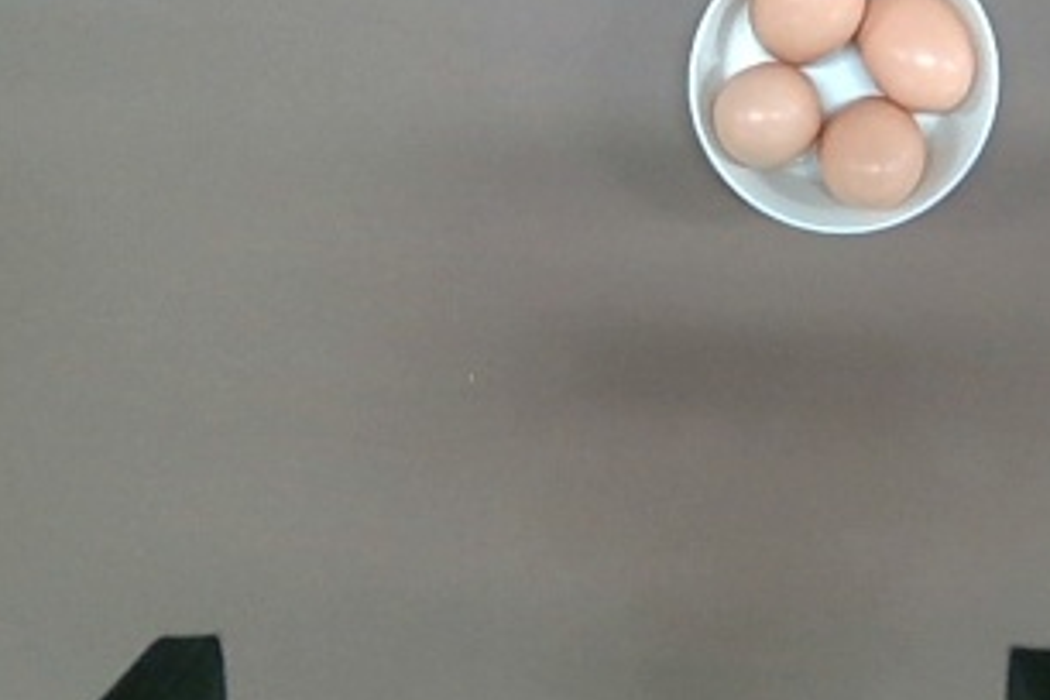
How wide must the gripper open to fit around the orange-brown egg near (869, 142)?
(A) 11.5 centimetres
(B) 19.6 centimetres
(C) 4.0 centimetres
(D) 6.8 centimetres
C
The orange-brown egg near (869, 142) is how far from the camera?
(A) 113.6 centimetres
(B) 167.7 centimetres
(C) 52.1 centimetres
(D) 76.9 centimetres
C
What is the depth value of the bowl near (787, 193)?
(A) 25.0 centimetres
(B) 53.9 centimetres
B
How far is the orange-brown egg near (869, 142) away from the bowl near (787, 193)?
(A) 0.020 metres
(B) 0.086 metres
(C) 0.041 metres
C
